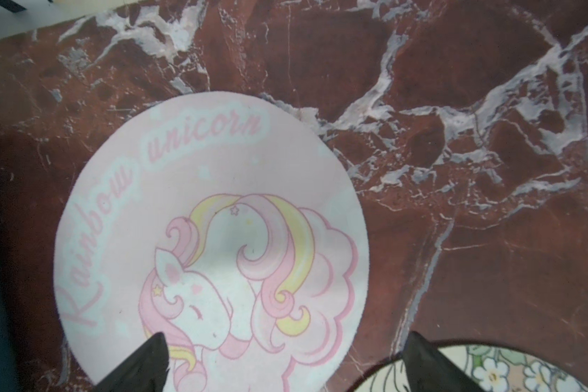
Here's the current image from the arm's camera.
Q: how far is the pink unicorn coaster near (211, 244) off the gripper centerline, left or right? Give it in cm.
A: left 4.3
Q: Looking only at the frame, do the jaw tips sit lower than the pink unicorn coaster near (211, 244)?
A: yes
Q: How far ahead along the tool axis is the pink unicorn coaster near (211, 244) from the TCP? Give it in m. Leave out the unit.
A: 0.051
